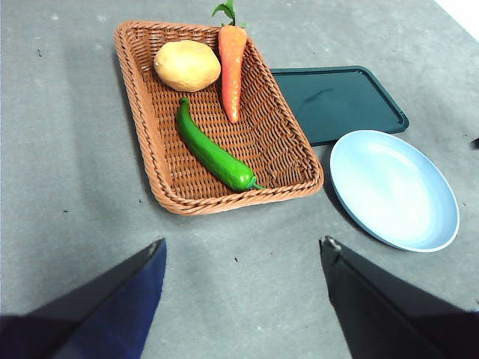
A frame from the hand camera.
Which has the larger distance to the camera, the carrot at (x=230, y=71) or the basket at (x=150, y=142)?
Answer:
carrot
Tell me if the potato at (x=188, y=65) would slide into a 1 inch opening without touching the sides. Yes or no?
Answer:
no
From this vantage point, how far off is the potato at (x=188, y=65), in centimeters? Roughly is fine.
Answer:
42
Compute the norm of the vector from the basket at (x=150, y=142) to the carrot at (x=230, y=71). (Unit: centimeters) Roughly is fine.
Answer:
18
